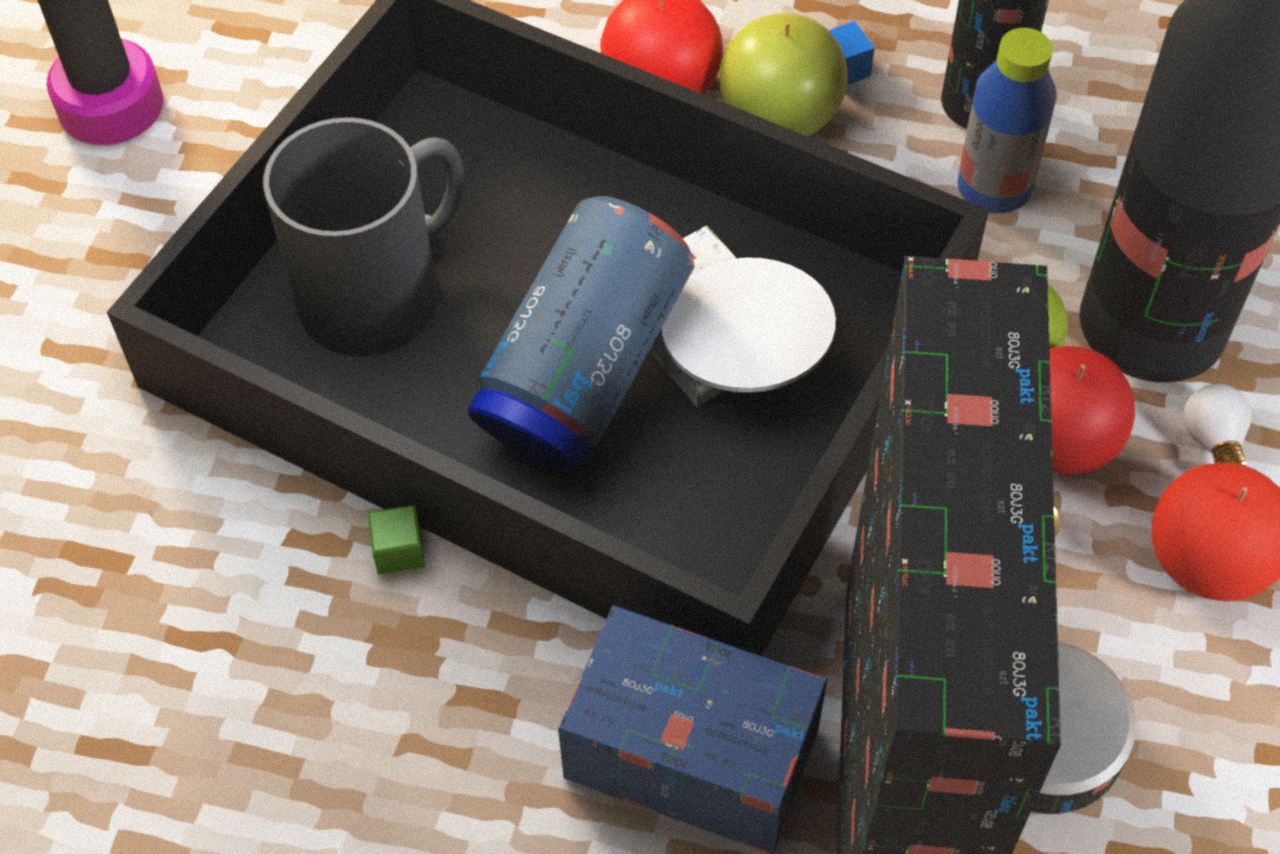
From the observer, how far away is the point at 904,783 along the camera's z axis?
28.00 inches

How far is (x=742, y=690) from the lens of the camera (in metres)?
0.936

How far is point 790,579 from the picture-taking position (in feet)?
3.278

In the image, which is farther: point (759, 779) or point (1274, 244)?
point (1274, 244)

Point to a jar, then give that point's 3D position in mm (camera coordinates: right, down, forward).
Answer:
(582, 332), at (-31, -51, 1025)

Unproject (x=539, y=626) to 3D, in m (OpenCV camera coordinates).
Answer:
(-0.054, 0.108, 1.028)

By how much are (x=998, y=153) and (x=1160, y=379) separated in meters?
0.165

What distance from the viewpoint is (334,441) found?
103.0cm

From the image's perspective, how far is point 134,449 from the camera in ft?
3.580

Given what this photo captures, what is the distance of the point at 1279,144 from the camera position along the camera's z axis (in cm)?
93.4

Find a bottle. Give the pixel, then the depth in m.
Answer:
(1009, 124), 1.110 m

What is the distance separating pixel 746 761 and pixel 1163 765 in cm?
22.9

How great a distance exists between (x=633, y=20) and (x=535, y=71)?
0.068 metres

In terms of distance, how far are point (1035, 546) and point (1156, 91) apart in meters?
0.346

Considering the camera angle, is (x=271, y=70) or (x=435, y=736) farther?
(x=271, y=70)

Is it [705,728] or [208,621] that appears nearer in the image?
[705,728]

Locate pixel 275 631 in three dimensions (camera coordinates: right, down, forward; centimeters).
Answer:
(-19.7, 11.1, 102.8)

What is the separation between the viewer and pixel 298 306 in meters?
1.112

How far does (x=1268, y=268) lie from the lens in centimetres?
115.3
